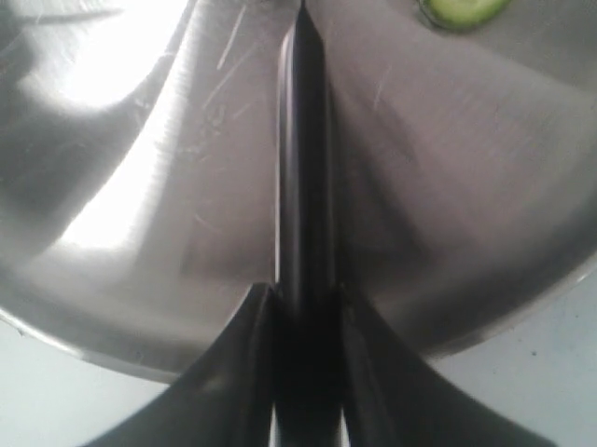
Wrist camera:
Input: Between the point at <39, 152> and the knife at <300, 140>, how far is it? A rough figure will do. Tell me briefly.
Output: About 7 cm, straight-line.
Input: Please tell me the depth of the plate at <131, 186> as seen from the camera. A rough figure will do. Tell me briefly.
Output: 13 cm, roughly.
Input: For the log: distance between the point at <80, 257> and the point at <196, 233>? A rough figure will do. Tell me briefly.
Output: approx 3 cm
Input: Not the pixel distance, the real one: how far is the plate at <131, 186> from the point at <226, 255>? A rough figure will do. Tell me briefly.
Output: It's about 3 cm.
Input: If I'm looking through this camera, how far away is the knife at <300, 140>? A rough figure will do. Tell me briefly.
Output: It's roughly 12 cm from the lens.
